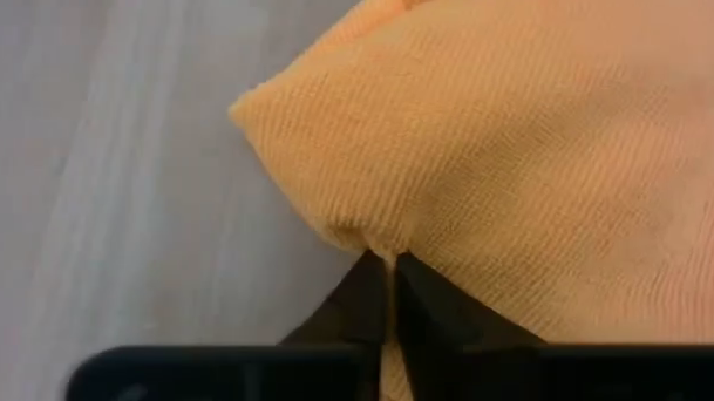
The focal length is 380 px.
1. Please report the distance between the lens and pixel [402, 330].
Roughly 9.0 cm
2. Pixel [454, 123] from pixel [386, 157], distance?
Roughly 2.1 cm
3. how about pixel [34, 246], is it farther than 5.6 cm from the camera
Yes
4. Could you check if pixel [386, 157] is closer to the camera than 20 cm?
Yes
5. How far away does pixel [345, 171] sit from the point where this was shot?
Roughly 10.1 cm
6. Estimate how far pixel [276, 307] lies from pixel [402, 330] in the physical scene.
Roughly 3.7 cm
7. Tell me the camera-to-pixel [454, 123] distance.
Roughly 10.2 cm
